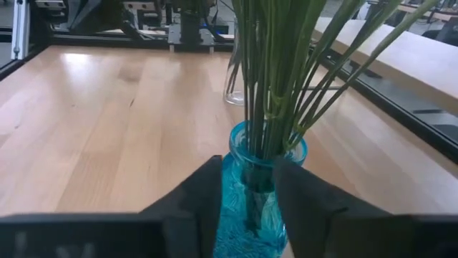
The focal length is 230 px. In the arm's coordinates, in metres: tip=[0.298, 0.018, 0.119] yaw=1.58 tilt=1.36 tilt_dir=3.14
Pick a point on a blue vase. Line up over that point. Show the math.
Blue vase: at (252, 236)
Spot straight below the gripper: (241, 227)
Offset right in the image ≈ 0.007 m
Offset up in the image ≈ -0.002 m
Image right, in the arm's axes = (cos(yaw), sin(yaw)) = (cos(1.58), sin(1.58)) = (-0.009, 1.000)
Image up, in the arm's axes = (-sin(yaw), cos(yaw)) = (-1.000, -0.009)
Move = offset right × image right + offset up × image up = 0.007 × (-0.009, 1.000) + (-0.002) × (-1.000, -0.009) = (0.002, 0.007) m
Target = tip + move = (0.298, 0.018) + (0.002, 0.007) = (0.300, 0.025) m
Distance to move = √(0.002² + 0.007²) = 0.007 m
Lined up before the move (within 0.02 m)? 0.007 < 0.02, so yes
